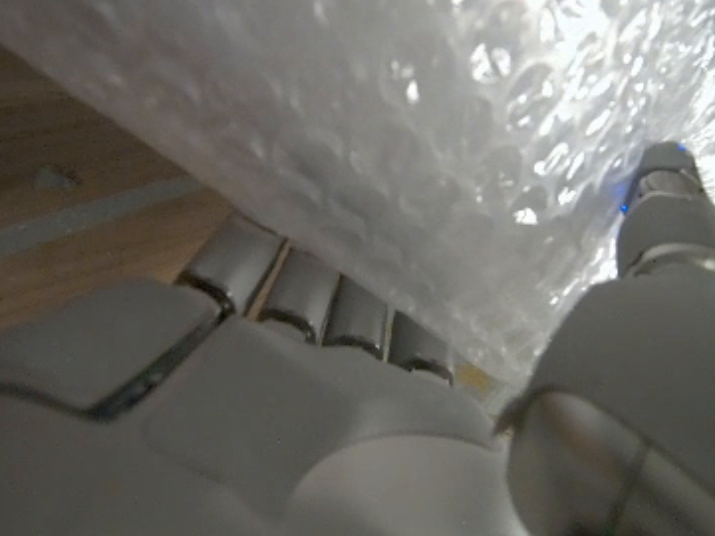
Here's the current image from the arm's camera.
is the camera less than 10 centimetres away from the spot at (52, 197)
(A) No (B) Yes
(A) No
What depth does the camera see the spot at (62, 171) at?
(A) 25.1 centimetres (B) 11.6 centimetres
(A) 25.1 centimetres
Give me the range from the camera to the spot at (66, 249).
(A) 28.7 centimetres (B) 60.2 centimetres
(A) 28.7 centimetres
